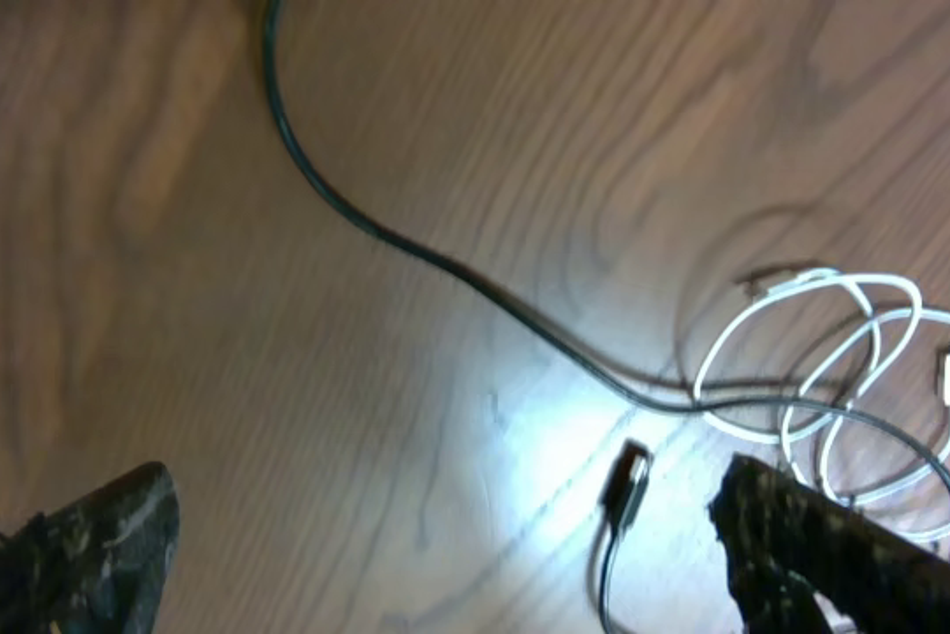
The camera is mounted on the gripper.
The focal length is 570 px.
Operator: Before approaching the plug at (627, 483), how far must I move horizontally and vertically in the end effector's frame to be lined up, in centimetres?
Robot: Shift 9.5 centimeters to the right and 12.4 centimeters down.
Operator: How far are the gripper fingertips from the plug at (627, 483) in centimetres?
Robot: Distance is 21.9 centimeters.
